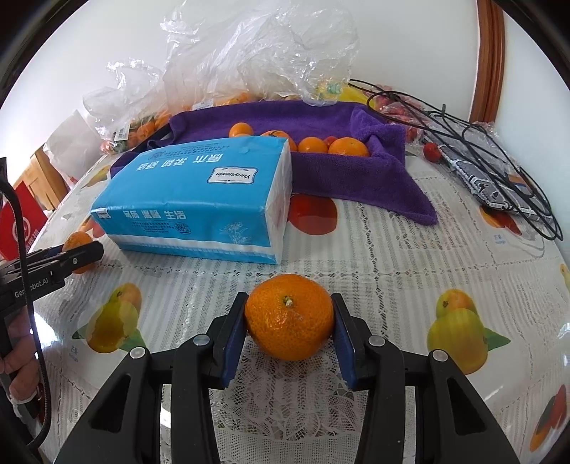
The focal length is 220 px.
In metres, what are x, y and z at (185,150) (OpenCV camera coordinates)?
(-0.080, -0.071, 0.145)

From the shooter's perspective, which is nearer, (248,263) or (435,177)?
(248,263)

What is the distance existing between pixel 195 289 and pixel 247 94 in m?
0.362

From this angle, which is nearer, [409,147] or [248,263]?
[248,263]

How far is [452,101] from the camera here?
1.158ft

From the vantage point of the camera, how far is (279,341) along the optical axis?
88 millimetres

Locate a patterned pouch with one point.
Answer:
(484, 189)

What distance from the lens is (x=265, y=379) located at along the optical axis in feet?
0.319

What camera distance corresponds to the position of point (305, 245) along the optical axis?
15.8 cm

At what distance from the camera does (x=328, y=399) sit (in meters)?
0.088

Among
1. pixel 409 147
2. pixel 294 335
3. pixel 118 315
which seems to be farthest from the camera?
pixel 409 147

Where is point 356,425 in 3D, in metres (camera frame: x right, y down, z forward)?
(0.033, 0.089, 0.076)

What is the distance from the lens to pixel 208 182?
115 millimetres

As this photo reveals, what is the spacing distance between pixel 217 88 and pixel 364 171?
1.061 feet

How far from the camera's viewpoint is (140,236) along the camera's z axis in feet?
0.458

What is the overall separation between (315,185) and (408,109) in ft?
0.784

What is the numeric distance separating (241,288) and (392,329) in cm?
9.8

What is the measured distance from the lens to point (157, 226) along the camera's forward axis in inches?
4.96
